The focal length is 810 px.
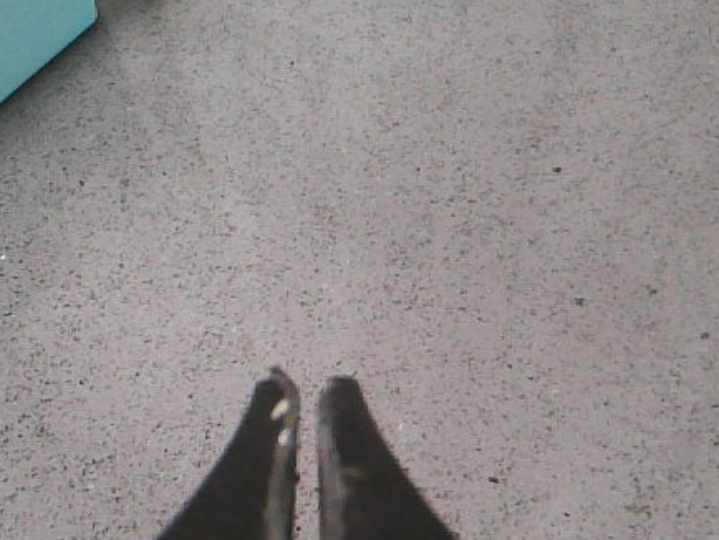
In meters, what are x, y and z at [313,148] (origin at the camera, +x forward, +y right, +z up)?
(0.492, -0.028, 0.075)

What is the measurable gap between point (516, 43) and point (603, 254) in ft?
0.581

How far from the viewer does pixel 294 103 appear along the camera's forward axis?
1.690 feet

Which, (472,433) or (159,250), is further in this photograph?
(159,250)

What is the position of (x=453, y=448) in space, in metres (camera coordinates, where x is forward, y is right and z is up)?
(0.382, 0.042, -0.081)

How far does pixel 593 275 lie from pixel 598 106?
0.130 meters

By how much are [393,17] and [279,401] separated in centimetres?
50.1

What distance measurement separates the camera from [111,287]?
1.415 feet

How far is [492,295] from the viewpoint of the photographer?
0.431 m

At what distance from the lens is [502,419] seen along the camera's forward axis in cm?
39.0

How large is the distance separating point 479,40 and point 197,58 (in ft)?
0.630

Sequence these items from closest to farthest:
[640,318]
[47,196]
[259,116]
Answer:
[640,318], [47,196], [259,116]

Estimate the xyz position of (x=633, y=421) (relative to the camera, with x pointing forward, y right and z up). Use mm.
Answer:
(391, 125, -69)

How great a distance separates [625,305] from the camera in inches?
16.84

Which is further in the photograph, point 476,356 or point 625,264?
point 625,264

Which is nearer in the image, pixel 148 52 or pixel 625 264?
pixel 625 264

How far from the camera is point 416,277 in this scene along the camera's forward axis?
43.7 cm

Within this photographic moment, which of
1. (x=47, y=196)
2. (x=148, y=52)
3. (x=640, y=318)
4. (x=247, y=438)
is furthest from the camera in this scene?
(x=148, y=52)

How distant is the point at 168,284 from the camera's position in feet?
1.422

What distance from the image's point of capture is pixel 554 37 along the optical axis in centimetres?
55.0

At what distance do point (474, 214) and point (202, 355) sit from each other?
0.171 m

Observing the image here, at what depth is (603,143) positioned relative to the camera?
494 mm
